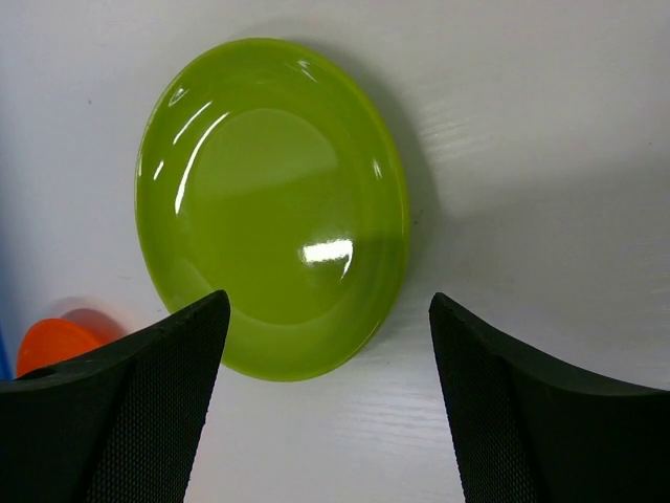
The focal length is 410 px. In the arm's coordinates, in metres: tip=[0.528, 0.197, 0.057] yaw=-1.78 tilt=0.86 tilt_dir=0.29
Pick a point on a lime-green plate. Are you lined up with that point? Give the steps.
Lime-green plate: at (270, 196)
Spot straight below the gripper: (361, 286)
Gap right in the picture ≈ -0.048 m
Gap up in the picture ≈ 0.037 m
Picture right, in the arm's axes = (cos(yaw), sin(yaw)) = (cos(-1.78), sin(-1.78)) = (-0.208, -0.978)
Picture up, in the arm's axes = (-sin(yaw), cos(yaw)) = (0.978, -0.208)
Move = gap right * picture right + gap up * picture up = -0.048 * (-0.208, -0.978) + 0.037 * (0.978, -0.208) = (0.046, 0.039) m
Target = tip + move = (0.528, 0.197) + (0.046, 0.039) = (0.574, 0.236) m
Length of the move = sqrt(0.046^2 + 0.039^2) = 0.060 m
Lined up (within 0.02 m)? 0.060 >= 0.02, so no
